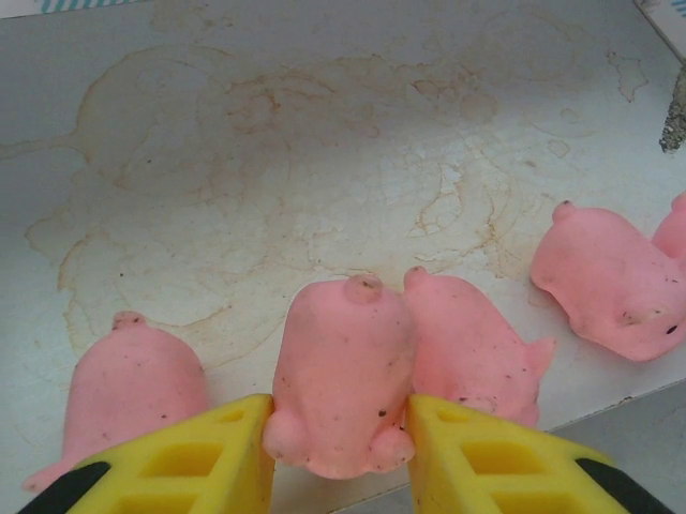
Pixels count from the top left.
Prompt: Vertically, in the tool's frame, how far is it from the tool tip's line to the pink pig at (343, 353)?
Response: Up 2.3 centimeters.

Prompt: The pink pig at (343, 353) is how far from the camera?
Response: 7.7 centimeters.

